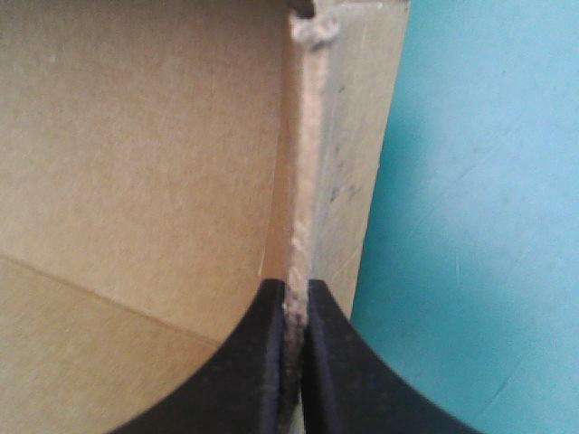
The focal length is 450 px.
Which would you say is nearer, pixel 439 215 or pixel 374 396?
pixel 374 396

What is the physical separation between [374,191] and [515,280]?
0.245 ft

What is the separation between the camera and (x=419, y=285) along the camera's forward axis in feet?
0.707

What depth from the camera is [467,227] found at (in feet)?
0.691

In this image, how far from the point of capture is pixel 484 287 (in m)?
0.206

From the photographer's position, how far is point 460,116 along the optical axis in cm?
21.6

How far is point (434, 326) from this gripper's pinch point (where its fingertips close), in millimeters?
116

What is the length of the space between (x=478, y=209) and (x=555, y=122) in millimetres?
51

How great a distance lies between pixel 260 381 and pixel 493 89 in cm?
18.9

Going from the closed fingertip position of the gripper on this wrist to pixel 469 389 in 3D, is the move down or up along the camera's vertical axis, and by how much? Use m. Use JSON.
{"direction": "down", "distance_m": 0.055}

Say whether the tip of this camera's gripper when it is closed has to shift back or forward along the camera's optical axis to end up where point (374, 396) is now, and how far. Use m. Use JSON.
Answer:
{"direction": "back", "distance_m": 0.053}

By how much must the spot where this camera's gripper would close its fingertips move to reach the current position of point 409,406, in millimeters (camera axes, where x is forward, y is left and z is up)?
(-56, -17, 1)

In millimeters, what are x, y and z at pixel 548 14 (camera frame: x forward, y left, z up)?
(205, -118, 82)

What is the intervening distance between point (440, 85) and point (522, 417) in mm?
155

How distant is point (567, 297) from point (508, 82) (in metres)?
0.099

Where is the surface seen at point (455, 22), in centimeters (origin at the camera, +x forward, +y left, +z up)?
(22.0, -8.1, 8.5)

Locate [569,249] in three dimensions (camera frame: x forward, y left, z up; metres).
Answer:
(0.196, -0.122, -0.023)

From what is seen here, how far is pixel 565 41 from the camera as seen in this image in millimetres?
202

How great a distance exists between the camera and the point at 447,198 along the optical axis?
0.705 ft

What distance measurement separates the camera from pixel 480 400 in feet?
0.665

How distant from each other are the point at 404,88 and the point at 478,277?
0.098 m

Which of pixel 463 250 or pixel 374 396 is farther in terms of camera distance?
pixel 463 250

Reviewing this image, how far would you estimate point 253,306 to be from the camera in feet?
0.332

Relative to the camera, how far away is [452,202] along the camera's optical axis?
0.214 metres

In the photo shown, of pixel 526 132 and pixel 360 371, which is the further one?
pixel 526 132
